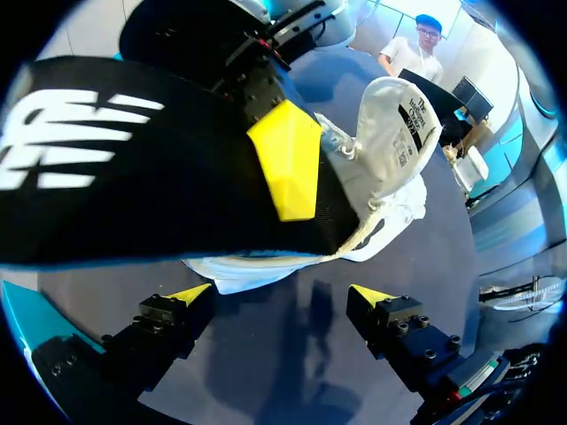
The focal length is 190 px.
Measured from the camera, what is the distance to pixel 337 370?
15.0 cm

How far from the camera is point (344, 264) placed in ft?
0.651

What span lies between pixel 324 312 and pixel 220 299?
110mm

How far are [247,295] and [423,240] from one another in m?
0.253

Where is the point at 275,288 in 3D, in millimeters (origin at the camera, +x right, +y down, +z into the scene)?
(-7, 73, 182)

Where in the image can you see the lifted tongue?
(399,116)

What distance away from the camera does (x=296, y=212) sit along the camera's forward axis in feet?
0.206

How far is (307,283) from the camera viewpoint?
187 millimetres

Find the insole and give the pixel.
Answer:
(134,169)

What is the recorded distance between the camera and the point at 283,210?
0.197 ft

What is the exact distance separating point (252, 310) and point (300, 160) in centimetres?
16.3

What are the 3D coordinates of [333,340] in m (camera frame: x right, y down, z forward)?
(0.056, 0.133, 0.165)

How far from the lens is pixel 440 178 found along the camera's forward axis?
278mm

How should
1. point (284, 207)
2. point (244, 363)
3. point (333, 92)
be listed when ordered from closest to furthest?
point (284, 207), point (244, 363), point (333, 92)

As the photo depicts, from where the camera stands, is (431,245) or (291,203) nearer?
(291,203)

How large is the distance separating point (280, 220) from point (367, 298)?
2.74 inches

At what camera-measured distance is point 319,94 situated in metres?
0.324

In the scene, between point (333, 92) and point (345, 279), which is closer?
point (345, 279)

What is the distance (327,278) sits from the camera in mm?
191
